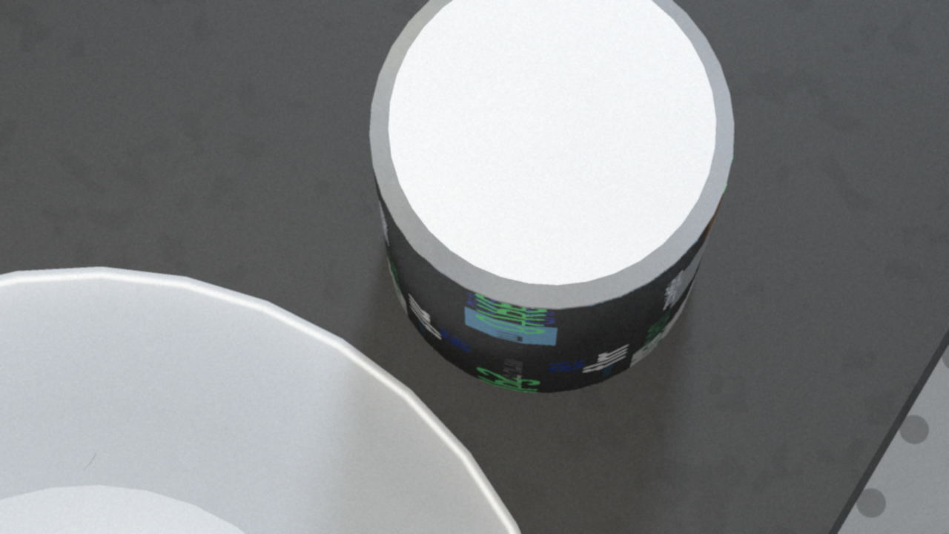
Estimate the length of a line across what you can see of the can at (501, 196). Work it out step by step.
Real span ≈ 6.9 cm
Edge pixels: (377, 196), (722, 196)
Span in the image = 722 - 377 = 345 px
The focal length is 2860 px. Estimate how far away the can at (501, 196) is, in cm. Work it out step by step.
Distance = focal length × real span / span in the image = 2860 × 6.9 / 345 = 57.2 cm
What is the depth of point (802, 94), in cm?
69.1
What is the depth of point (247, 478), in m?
0.664
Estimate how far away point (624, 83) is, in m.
0.578
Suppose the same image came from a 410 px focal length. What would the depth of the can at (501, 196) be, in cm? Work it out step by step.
Distance = focal length × real span / span in the image = 410 × 6.9 / 345 = 8.2 cm
